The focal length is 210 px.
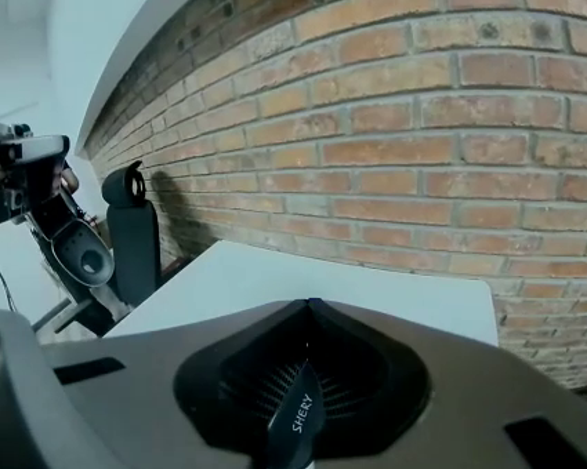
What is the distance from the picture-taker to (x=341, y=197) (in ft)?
1.361

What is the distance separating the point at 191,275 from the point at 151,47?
0.743 m

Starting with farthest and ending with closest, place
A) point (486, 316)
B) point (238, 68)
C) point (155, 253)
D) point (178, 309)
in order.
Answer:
1. point (155, 253)
2. point (178, 309)
3. point (238, 68)
4. point (486, 316)

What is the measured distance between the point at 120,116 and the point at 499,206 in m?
1.404

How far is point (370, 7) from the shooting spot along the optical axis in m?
0.186

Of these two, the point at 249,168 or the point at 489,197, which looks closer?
the point at 489,197

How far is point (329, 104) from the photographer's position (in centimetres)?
31.5

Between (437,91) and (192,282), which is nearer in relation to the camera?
(437,91)

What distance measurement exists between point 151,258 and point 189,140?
428 millimetres

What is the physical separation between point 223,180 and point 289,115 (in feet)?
0.995

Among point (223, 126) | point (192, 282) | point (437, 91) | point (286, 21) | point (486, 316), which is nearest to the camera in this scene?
point (437, 91)

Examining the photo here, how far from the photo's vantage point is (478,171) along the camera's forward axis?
25.1 cm

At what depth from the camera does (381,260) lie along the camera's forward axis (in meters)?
0.453

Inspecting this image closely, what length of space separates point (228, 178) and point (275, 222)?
184mm

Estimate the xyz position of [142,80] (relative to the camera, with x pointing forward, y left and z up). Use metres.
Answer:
(0.539, 0.559, 0.525)

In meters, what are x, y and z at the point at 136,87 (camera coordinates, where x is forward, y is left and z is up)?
(0.580, 0.626, 0.535)

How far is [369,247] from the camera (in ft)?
1.477

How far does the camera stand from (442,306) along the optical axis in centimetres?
34.8

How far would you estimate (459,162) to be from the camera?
26.0 cm

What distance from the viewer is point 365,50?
9.17 inches

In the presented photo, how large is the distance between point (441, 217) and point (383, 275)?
188mm

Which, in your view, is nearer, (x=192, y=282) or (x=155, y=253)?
(x=192, y=282)

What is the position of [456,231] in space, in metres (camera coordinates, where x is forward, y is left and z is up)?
(0.326, -0.300, -0.003)
